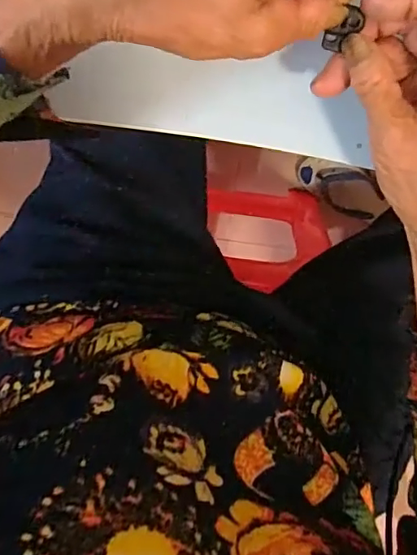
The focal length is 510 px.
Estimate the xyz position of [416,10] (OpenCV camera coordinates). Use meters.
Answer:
(0.094, -0.121, 0.197)

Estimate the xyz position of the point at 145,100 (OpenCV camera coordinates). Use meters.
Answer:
(-0.034, -0.103, 0.284)

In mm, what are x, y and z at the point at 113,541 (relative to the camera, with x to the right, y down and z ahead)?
(-32, 99, 242)

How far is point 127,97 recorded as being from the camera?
282 millimetres

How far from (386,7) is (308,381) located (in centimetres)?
27.3

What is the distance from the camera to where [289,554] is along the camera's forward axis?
0.286 meters

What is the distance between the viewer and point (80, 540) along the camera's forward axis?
23.7 cm

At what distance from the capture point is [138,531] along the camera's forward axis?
250mm

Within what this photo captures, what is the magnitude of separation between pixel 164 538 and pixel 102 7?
21.6 centimetres

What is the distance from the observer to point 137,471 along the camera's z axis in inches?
10.77

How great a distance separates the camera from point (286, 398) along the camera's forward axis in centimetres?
37.9

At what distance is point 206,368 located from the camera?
1.142 feet

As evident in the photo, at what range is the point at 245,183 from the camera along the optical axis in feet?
3.190

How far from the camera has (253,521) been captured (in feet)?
0.983
